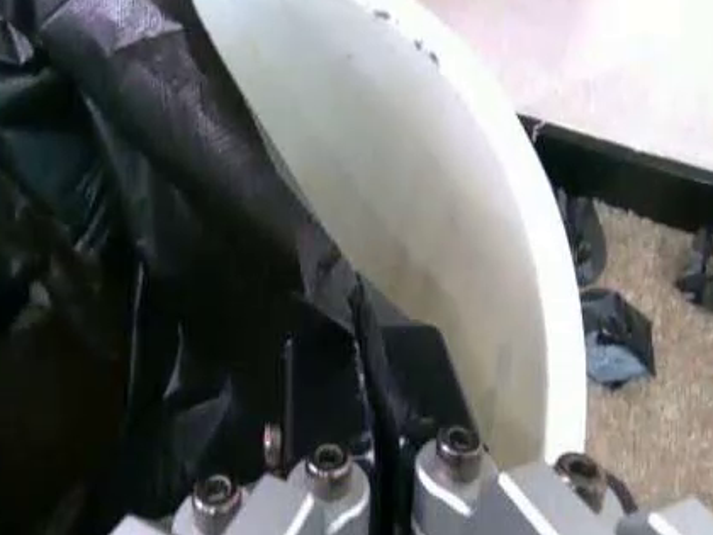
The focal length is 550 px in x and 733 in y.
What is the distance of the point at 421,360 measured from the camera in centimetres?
11.1

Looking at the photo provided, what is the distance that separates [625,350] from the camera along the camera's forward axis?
459 mm

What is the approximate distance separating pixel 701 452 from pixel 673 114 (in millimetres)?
192

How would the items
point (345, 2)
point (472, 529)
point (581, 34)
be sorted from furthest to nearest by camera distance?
1. point (581, 34)
2. point (345, 2)
3. point (472, 529)

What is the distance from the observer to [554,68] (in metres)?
0.449

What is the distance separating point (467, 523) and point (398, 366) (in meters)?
0.029

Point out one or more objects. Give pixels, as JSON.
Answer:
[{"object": "trash bin", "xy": [437, 223]}, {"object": "garbage bag", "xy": [123, 204]}]

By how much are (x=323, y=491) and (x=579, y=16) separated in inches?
15.61

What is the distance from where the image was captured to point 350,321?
12.4cm

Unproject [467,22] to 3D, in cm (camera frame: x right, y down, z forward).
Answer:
(8.3, -14.0, 44.3)

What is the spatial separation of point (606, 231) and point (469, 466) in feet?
1.536

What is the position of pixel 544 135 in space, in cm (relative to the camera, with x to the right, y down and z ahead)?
(15.7, -8.3, 49.3)

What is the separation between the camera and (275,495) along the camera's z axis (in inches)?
3.06

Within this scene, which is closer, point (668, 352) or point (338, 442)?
point (338, 442)

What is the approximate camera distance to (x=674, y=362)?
0.467 metres

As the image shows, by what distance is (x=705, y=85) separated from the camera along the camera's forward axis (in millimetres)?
418

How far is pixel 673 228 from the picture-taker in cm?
51.3

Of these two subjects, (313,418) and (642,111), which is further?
(642,111)
